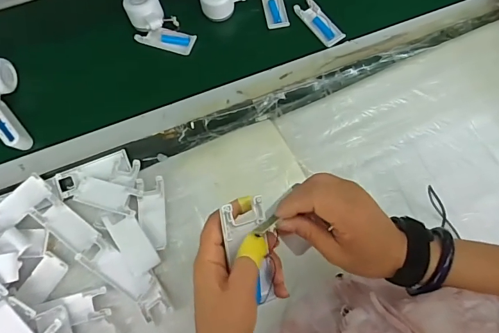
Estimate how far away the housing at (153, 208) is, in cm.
56.0
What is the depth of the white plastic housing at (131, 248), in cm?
53.2
